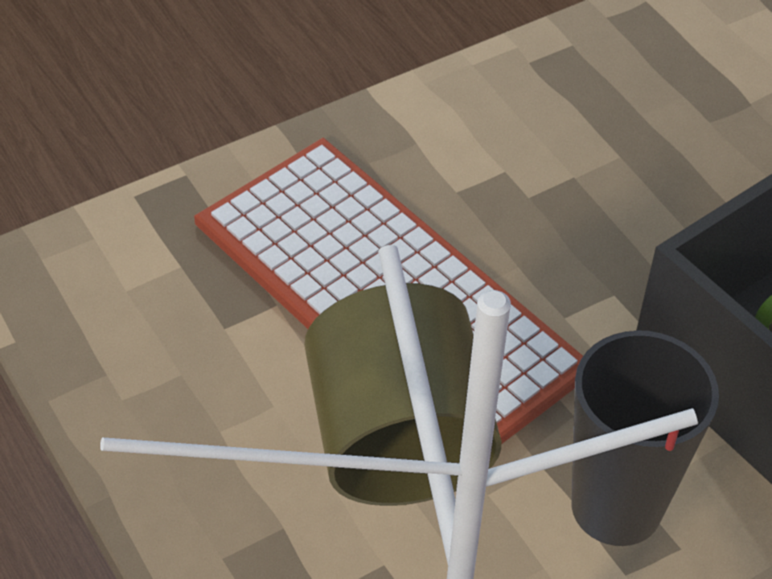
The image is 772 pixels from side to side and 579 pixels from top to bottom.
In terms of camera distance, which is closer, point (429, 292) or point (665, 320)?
point (429, 292)

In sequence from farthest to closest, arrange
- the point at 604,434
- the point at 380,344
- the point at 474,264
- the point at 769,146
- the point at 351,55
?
the point at 351,55, the point at 769,146, the point at 474,264, the point at 380,344, the point at 604,434

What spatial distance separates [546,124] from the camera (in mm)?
1351

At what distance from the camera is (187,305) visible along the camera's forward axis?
122.1cm

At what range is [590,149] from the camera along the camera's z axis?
4.376 feet

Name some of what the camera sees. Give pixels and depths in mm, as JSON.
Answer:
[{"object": "mug", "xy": [380, 391], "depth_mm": 830}]

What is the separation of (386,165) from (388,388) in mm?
510

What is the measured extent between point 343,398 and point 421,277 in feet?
1.28

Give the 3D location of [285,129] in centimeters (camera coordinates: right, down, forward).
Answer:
(-8.2, -13.1, 134.0)

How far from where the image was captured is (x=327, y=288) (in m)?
1.21

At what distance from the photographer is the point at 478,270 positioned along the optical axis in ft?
4.04

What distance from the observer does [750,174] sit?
1.32 m

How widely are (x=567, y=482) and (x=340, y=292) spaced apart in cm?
22.0

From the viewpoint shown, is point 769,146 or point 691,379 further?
point 769,146

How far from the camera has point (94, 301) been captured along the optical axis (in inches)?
48.07

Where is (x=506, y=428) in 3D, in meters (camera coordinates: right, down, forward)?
(0.083, 0.096, 1.141)

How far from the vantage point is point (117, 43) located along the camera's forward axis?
228.9cm

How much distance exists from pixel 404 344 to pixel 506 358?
14.28 inches
